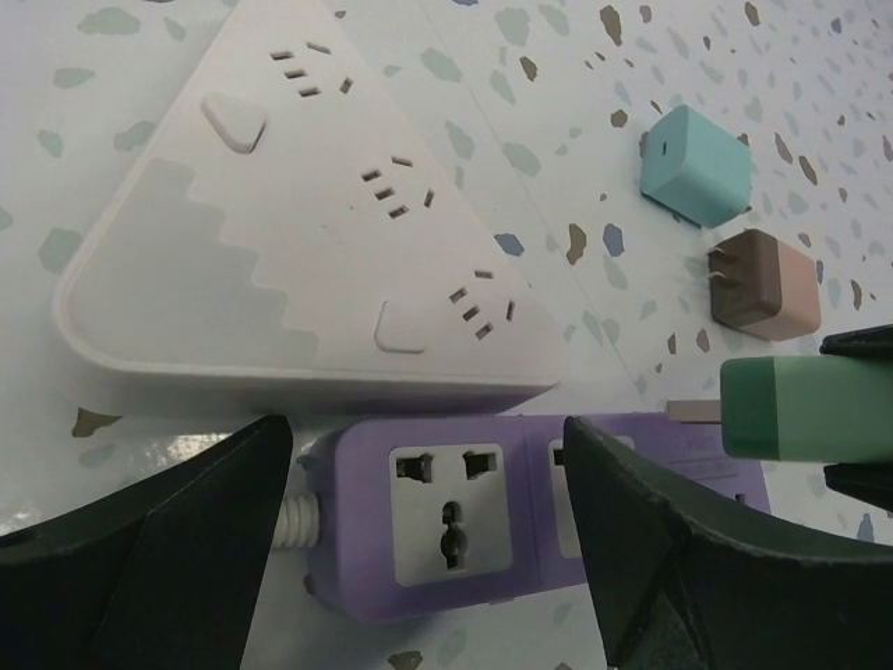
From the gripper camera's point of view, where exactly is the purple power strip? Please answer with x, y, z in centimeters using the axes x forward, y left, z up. [12.0, 2.3, -4.9]
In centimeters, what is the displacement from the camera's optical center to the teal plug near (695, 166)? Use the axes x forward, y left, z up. [23.5, -10.5, 7.5]
